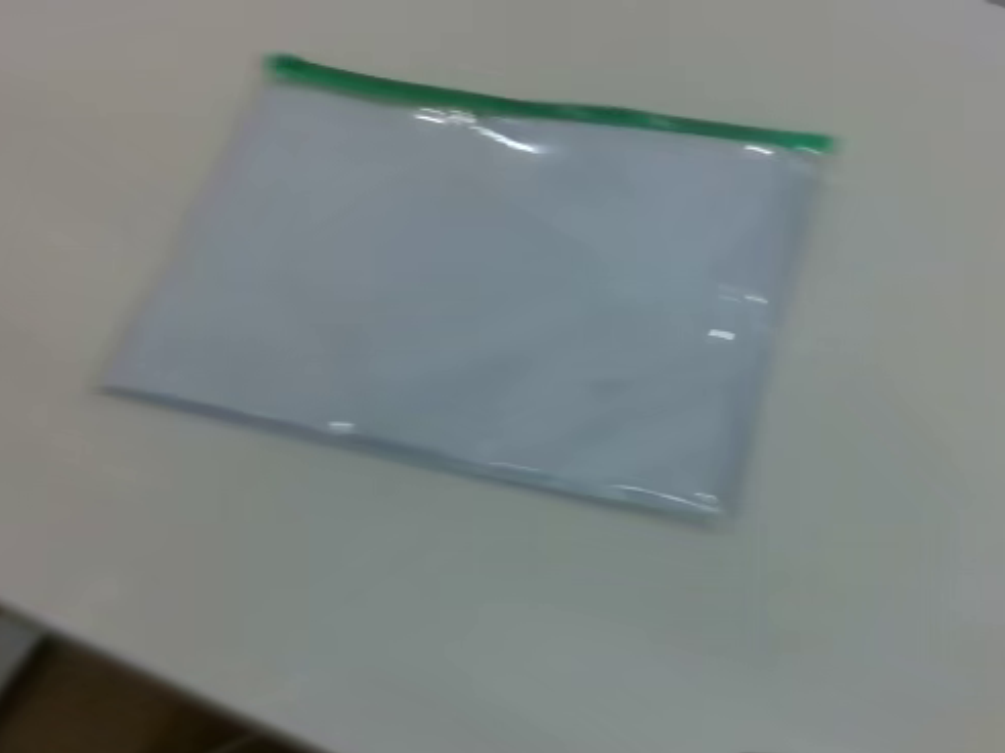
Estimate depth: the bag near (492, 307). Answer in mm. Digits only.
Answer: 621
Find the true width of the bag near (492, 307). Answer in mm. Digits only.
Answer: 303
